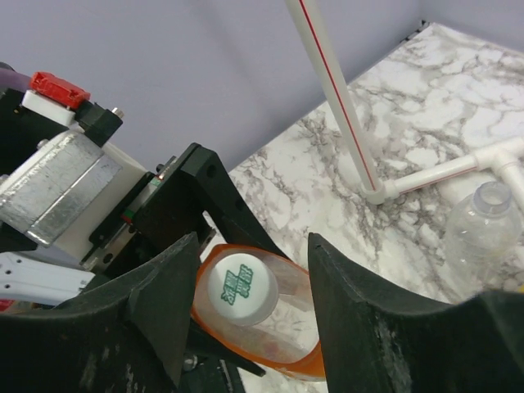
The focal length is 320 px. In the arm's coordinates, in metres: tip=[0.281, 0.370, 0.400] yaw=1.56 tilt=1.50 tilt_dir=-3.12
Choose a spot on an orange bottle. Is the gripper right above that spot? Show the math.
Orange bottle: at (254, 299)
Spot straight below the gripper: (293, 279)
Offset right in the image: about -0.004 m
Offset up in the image: about -0.023 m
Image right, in the arm's axes = (cos(yaw), sin(yaw)) = (cos(1.56), sin(1.56)) = (0.011, 1.000)
Image up, in the arm's axes = (-sin(yaw), cos(yaw)) = (-1.000, 0.011)
Move = offset right * image right + offset up * image up = -0.004 * (0.011, 1.000) + (-0.023) * (-1.000, 0.011) = (0.023, -0.004) m
Target = tip + move = (0.281, 0.370) + (0.023, -0.004) = (0.304, 0.366) m
Distance to move = sqrt(0.023^2 + (-0.004)^2) = 0.023 m
Lined up (within 0.02 m)? 0.023 >= 0.02, so no
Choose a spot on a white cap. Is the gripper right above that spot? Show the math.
White cap: at (242, 286)
Spot straight below the gripper: (293, 279)
Offset right in the image: about -0.009 m
Offset up in the image: about -0.018 m
Image right, in the arm's axes = (cos(yaw), sin(yaw)) = (cos(1.56), sin(1.56)) = (0.011, 1.000)
Image up, in the arm's axes = (-sin(yaw), cos(yaw)) = (-1.000, 0.011)
Move = offset right * image right + offset up * image up = -0.009 * (0.011, 1.000) + (-0.018) * (-1.000, 0.011) = (0.018, -0.009) m
Target = tip + move = (0.281, 0.370) + (0.018, -0.009) = (0.299, 0.361) m
Distance to move = sqrt(0.018^2 + (-0.009)^2) = 0.02012 m
Lined up (within 0.02 m)? 0.02012 >= 0.02, so no
